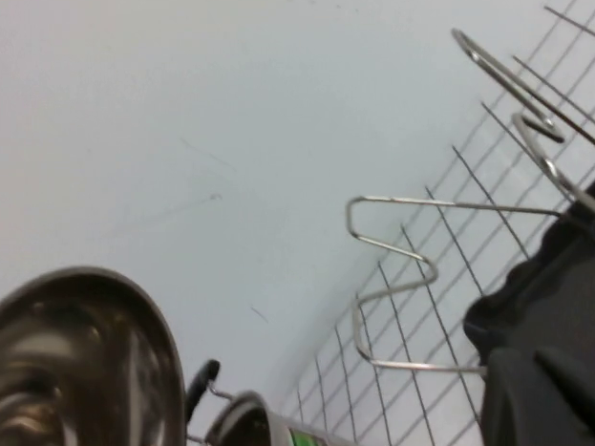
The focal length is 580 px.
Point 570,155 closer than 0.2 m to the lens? nope
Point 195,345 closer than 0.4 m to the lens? nope
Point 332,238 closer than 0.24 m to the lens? nope
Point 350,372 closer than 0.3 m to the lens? nope
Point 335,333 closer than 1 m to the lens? yep
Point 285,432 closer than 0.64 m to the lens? yep
